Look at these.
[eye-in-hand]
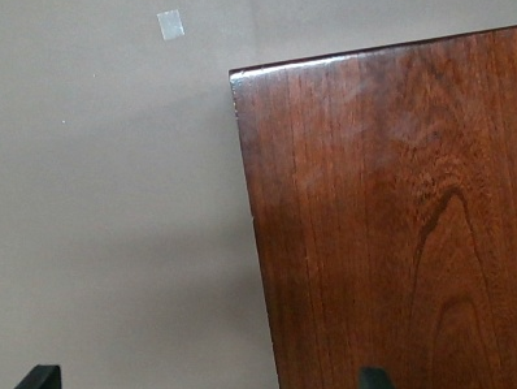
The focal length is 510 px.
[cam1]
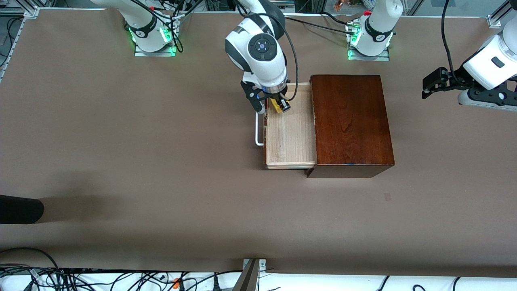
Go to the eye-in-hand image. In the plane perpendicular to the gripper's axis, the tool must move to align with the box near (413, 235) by 14 cm to the right and 1 cm up.
